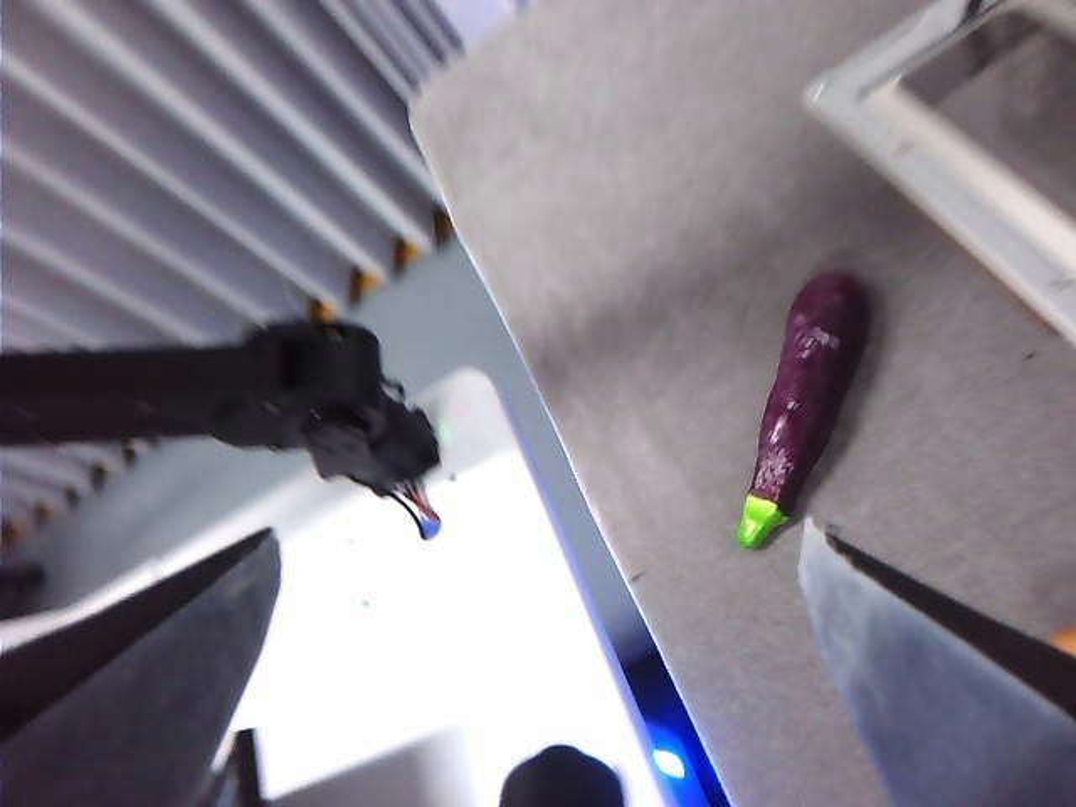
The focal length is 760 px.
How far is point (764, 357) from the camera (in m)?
0.472
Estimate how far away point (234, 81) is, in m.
1.350
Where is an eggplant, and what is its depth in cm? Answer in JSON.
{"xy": [806, 402], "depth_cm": 41.7}
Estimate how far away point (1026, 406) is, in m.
0.397
